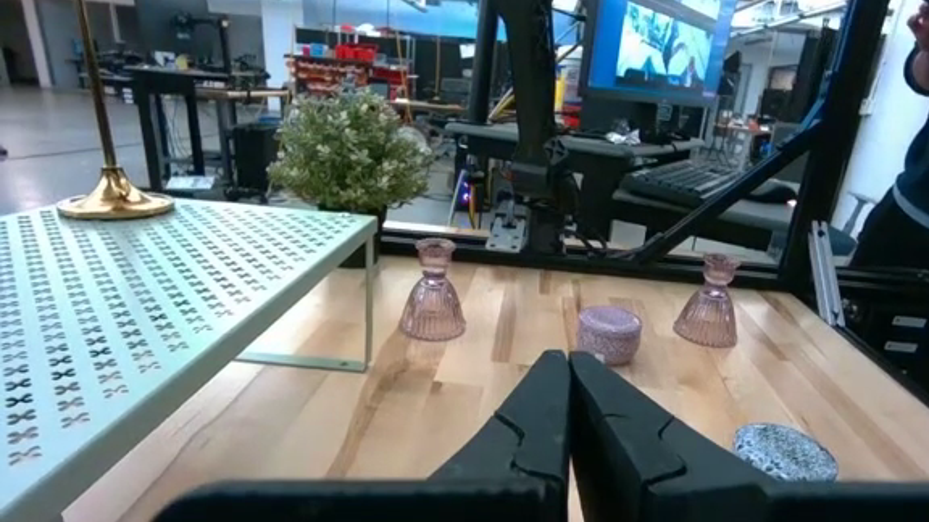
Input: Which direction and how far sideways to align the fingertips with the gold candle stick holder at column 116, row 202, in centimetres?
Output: Something like 28.9 centimetres to the left.
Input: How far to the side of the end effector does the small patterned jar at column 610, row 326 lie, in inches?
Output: Close to 2.6 inches to the right.
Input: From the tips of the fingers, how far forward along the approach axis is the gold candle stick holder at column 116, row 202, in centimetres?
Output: Roughly 25.6 centimetres.
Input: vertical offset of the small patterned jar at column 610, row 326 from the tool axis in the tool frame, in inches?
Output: You'd move 5.3 inches down.
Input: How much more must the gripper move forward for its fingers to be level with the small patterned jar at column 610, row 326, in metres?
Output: 0.319 metres forward.
